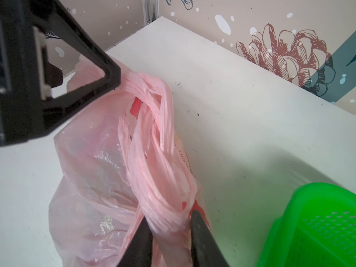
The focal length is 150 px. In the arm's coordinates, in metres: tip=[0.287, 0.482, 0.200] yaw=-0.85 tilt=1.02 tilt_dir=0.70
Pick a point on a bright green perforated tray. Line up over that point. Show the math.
Bright green perforated tray: at (333, 232)
Going straight down, the gripper lands at: (168, 227)
Gap right in the image: about 0.248 m
Gap up in the image: about -0.007 m
Image right, in the arm's axes = (cos(yaw), sin(yaw)) = (cos(-0.85), sin(-0.85)) = (0.660, -0.751)
Image up, in the arm's axes = (-sin(yaw), cos(yaw)) = (0.751, 0.660)
Move = gap right * image right + gap up * image up = 0.248 * (0.660, -0.751) + (-0.007) * (0.751, 0.660) = (0.158, -0.191) m
New position = tip + move = (0.287, 0.482) + (0.158, -0.191) = (0.445, 0.291) m
Distance to move = sqrt(0.158^2 + (-0.191)^2) = 0.248 m
Lined up before moving (within 0.02 m)? 0.248 >= 0.02, so no
